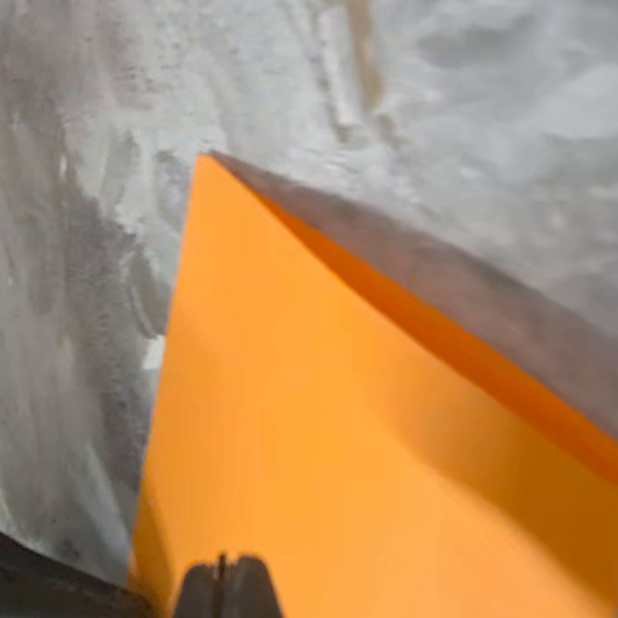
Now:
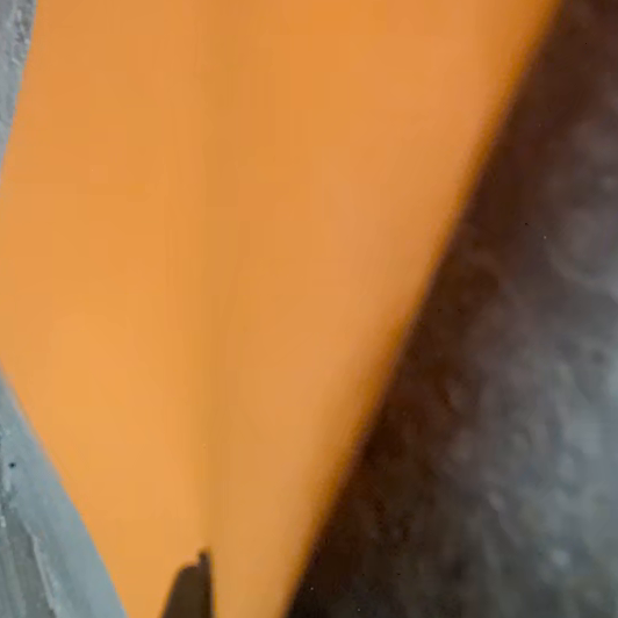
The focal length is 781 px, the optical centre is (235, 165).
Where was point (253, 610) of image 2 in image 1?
out of view
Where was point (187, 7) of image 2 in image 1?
out of view
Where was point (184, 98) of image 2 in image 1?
out of view
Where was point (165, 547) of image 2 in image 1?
out of view
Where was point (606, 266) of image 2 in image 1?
out of view
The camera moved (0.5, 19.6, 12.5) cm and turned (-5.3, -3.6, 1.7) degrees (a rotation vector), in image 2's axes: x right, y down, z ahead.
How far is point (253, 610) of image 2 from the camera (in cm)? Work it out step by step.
Same point in image 1: out of view, so can't triangulate
Estimated depth ≈ 8.4 cm
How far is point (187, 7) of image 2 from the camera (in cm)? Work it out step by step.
Same point in image 1: out of view, so can't triangulate
Estimated depth ≈ 8.8 cm
